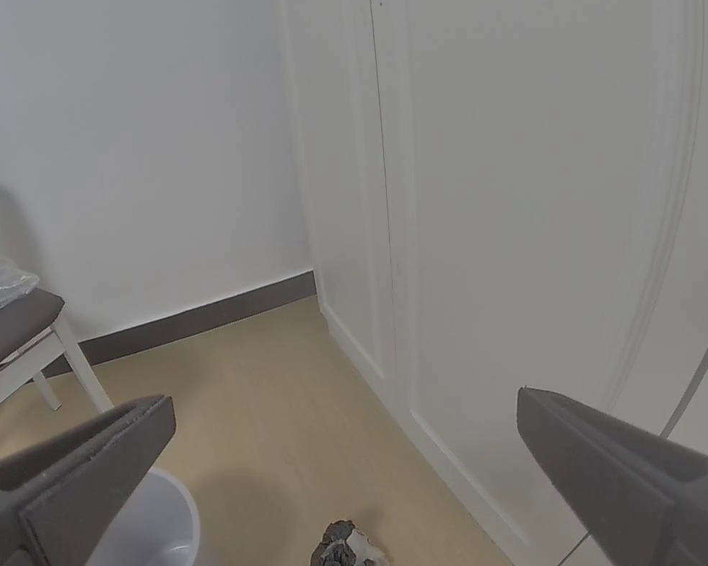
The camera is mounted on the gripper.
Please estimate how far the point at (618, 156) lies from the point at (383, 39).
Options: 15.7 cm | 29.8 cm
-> 29.8 cm
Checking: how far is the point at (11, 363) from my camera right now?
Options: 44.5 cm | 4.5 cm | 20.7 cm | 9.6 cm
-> 44.5 cm
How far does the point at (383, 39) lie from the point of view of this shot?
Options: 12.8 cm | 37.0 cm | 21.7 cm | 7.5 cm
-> 37.0 cm
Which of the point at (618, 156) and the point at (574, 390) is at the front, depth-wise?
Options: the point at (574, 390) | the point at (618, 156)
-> the point at (618, 156)
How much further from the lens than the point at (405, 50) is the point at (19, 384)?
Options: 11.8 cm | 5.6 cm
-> 11.8 cm
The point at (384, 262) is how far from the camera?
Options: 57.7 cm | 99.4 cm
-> 57.7 cm
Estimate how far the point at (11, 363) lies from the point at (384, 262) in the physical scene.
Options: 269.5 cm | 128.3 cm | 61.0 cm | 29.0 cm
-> 61.0 cm
